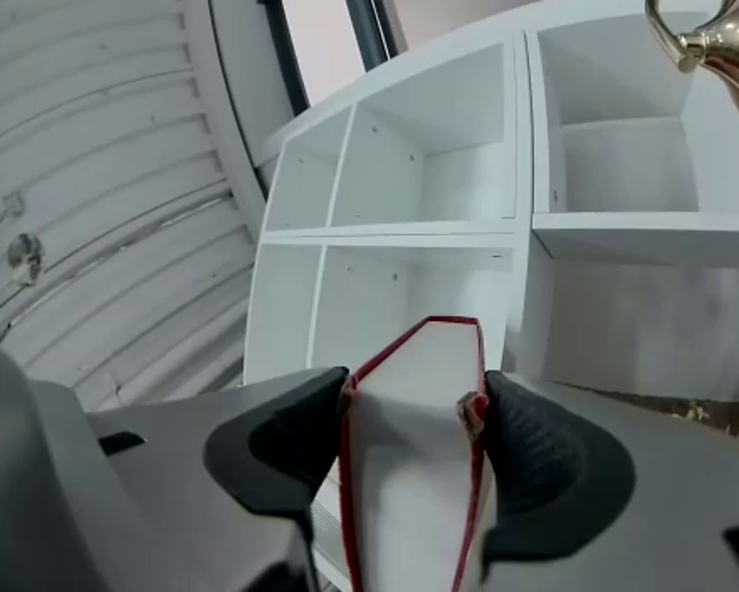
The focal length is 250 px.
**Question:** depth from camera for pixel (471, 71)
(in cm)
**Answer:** 27.4 centimeters

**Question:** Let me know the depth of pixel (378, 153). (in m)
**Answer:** 0.481 meters

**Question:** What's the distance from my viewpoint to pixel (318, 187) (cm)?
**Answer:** 73.2 centimeters

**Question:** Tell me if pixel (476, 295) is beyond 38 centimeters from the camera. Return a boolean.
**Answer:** true

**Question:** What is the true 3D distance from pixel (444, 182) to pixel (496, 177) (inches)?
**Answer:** 5.2 inches

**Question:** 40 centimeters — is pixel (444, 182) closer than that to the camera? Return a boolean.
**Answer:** false

